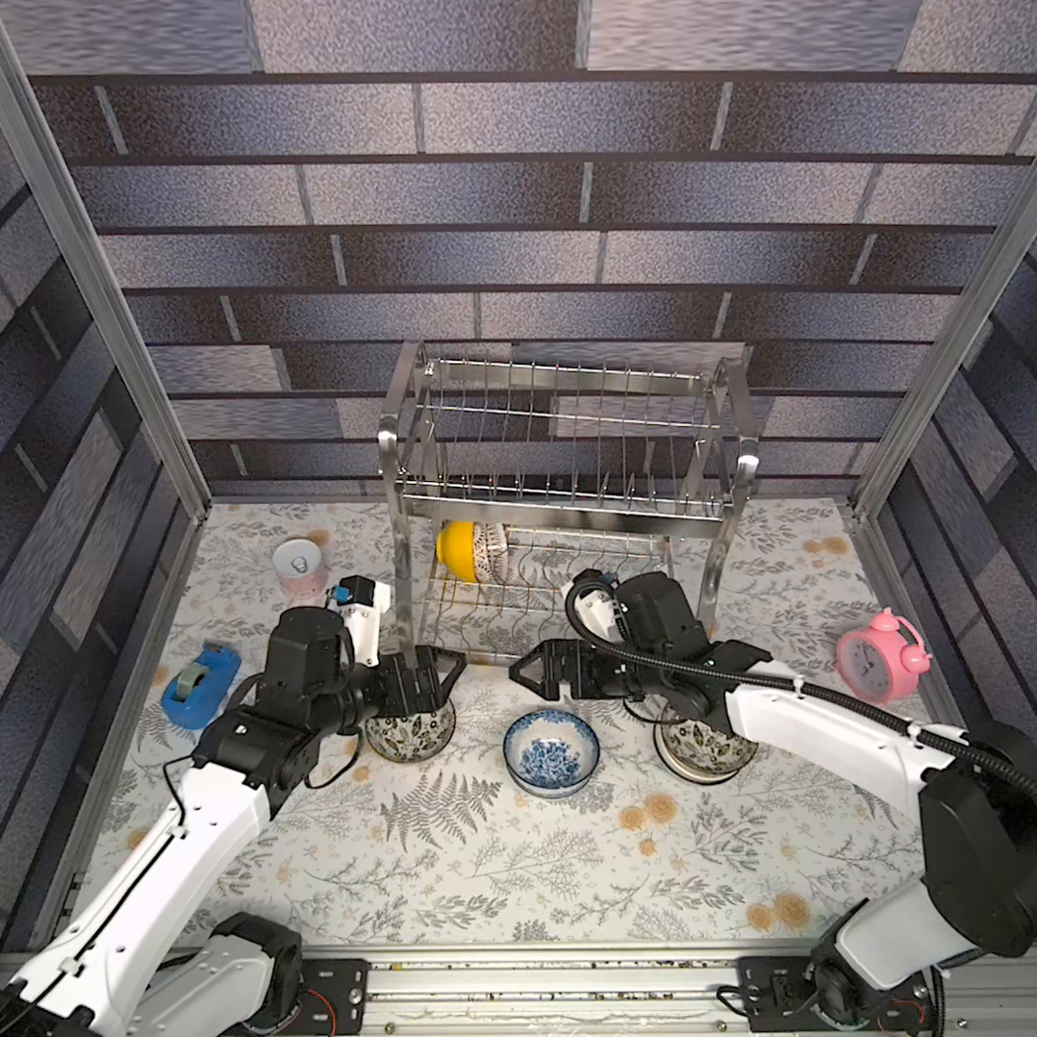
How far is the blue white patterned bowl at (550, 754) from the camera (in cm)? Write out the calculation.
Edges: (503, 754), (598, 754)
Real size ≈ 12.0 cm
Size in pixels = 598 − 503 = 95 px
Focal length ≈ 700 px
Distance = focal length × real size ÷ size in pixels = 700 × 12.0 ÷ 95 = 88.4 cm
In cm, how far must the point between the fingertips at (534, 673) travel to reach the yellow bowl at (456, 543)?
26.3
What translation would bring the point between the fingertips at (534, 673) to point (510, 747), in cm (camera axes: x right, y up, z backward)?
-2.9, -9.9, -3.3
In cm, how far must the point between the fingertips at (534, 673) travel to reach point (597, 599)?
12.9
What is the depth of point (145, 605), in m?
1.111
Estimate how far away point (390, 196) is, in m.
0.880
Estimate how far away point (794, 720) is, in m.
0.561
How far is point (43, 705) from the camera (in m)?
0.857
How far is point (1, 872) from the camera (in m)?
0.785
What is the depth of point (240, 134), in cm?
82.1
